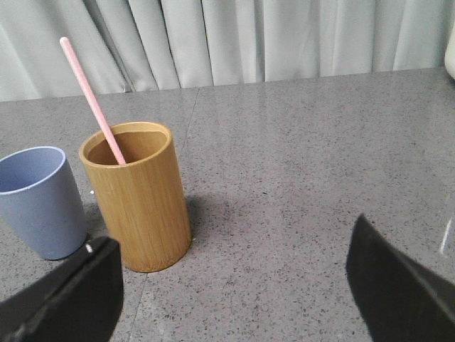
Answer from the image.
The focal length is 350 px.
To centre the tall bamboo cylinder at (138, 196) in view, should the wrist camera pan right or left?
left
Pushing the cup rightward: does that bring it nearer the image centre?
yes
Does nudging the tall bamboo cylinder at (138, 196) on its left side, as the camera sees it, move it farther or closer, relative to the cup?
farther
